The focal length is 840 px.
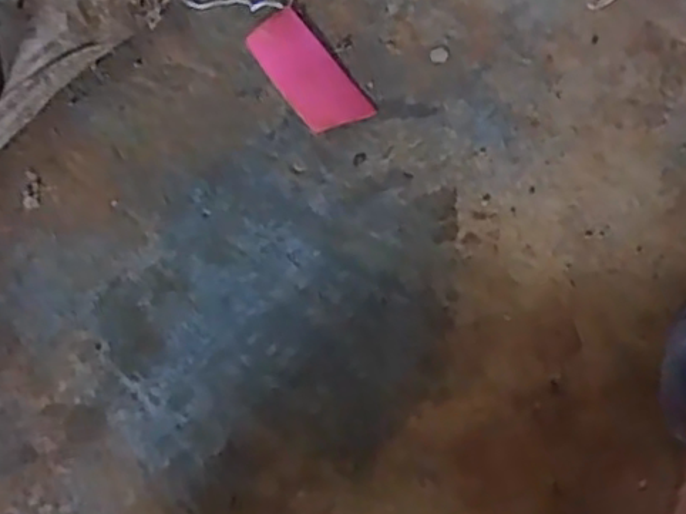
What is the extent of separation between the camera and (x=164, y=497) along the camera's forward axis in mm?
541

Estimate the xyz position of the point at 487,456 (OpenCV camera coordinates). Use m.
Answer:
(0.090, 0.124, 0.517)

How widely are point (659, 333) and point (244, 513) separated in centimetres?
28.7

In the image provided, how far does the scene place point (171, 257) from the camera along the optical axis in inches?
23.40

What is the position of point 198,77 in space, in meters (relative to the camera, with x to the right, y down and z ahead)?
(-0.105, -0.133, 0.634)

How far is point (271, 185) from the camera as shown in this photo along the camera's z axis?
1.960 feet

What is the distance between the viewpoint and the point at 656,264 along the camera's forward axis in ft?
1.784

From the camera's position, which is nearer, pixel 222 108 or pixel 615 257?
pixel 615 257

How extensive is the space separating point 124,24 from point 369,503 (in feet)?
1.280

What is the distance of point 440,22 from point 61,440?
0.392 meters

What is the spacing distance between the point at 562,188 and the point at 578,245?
42 millimetres

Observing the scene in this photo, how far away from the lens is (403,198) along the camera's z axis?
0.585 m

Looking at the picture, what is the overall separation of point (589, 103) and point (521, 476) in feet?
0.866

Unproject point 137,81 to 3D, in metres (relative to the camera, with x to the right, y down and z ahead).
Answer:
(-0.150, -0.129, 0.635)

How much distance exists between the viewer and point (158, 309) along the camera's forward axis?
23.00 inches

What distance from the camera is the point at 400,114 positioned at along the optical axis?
604 mm

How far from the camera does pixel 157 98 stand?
628mm

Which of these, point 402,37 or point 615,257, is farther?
point 402,37

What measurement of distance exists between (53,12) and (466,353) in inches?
15.78

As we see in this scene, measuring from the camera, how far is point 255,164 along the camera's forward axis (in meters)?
0.603
